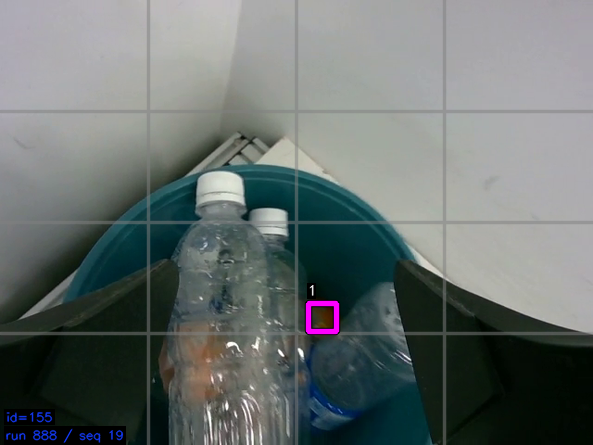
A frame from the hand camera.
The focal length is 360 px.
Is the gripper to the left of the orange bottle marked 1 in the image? yes
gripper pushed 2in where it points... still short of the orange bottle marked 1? yes
